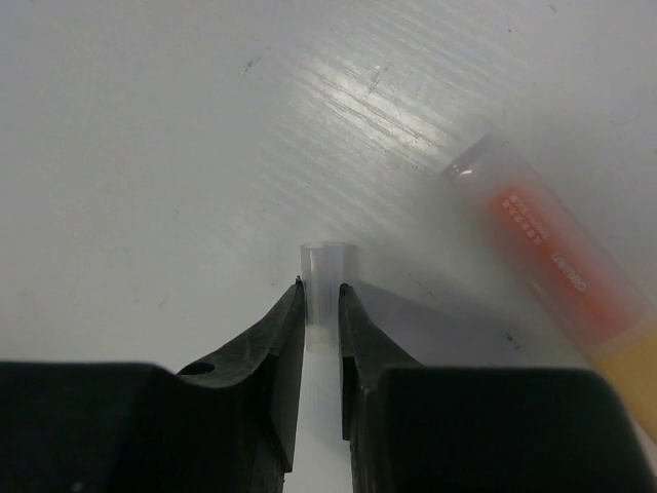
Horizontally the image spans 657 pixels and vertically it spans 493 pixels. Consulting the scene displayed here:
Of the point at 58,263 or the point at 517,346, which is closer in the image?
the point at 517,346

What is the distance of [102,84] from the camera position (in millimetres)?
170

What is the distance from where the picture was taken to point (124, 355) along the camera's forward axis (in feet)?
0.635

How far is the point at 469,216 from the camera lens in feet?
0.455

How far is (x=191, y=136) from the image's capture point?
0.536 ft

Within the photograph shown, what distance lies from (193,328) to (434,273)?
10.8cm

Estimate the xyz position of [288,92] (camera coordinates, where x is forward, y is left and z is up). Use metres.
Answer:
(0.149, 0.018, 0.056)

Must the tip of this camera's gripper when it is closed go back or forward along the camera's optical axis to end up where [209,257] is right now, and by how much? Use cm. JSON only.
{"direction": "forward", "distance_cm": 2.2}

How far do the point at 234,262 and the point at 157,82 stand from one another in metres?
0.080

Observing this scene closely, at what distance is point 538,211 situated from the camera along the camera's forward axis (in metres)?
0.124

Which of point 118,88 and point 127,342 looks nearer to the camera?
point 118,88

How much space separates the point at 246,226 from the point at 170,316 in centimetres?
5.9

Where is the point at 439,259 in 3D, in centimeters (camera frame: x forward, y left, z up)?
(14.5, -3.7, -0.6)

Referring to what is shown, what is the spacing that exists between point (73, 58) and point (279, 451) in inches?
7.18

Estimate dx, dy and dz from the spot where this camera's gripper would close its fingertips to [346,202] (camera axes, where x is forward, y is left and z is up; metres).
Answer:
(0.002, -0.009, 0.034)

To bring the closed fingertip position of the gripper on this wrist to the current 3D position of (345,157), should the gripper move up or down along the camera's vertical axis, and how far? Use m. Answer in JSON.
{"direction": "up", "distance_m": 0.051}

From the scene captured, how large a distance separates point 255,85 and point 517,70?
3.64 inches

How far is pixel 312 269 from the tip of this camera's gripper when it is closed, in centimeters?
1.1

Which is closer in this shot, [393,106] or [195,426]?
[195,426]

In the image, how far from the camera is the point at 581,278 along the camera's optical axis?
12.1 centimetres

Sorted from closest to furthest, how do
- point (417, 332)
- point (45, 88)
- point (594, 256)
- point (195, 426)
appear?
point (195, 426)
point (594, 256)
point (417, 332)
point (45, 88)

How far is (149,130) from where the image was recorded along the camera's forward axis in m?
0.168

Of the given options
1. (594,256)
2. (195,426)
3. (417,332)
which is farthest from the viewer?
(417,332)

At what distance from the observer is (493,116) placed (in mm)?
133

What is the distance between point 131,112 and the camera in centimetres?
16.9

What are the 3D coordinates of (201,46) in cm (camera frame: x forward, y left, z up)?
(15.5, 5.3, 7.7)

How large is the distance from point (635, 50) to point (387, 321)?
11.8 cm
